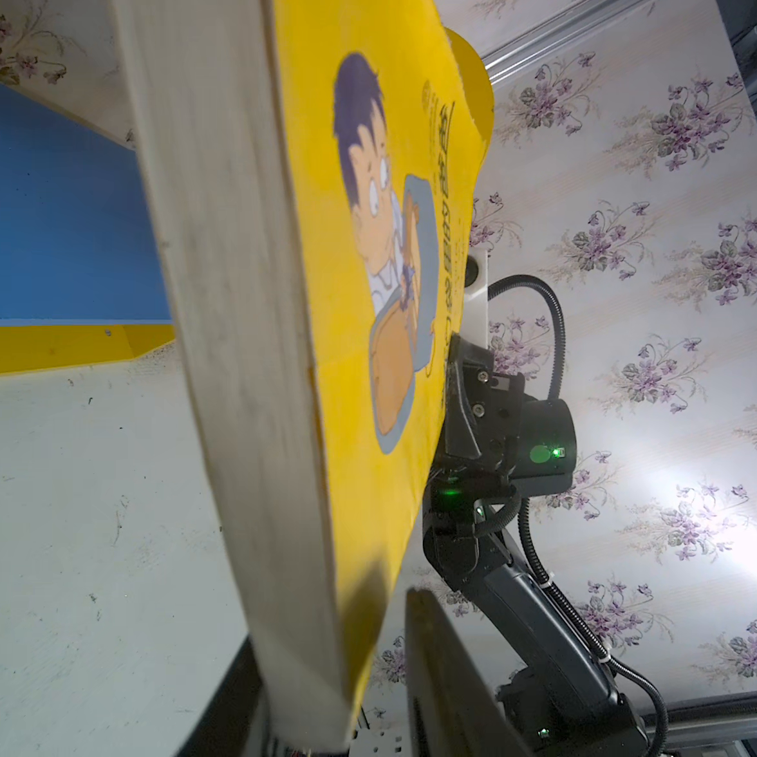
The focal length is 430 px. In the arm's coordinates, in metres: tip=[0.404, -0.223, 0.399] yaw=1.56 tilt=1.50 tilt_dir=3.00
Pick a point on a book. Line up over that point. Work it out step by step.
Book: pixel (316, 122)
Spot straight below the gripper: (349, 615)
Gap right in the image ≈ -0.079 m
Gap up in the image ≈ 0.022 m
Image right, in the arm's axes = (cos(yaw), sin(yaw)) = (cos(1.56), sin(1.56)) = (0.011, 1.000)
Image up, in the arm's axes = (-sin(yaw), cos(yaw)) = (-1.000, 0.011)
Move = gap right · image right + gap up · image up = -0.079 · (0.011, 1.000) + 0.022 · (-1.000, 0.011) = (-0.023, -0.079) m
Goal = tip + move = (0.404, -0.223) + (-0.023, -0.079) = (0.381, -0.302) m
Distance to move = √((-0.023)² + (-0.079)²) = 0.082 m
Lined up to begin with (within 0.02 m)? 0.082 ≥ 0.02, so no
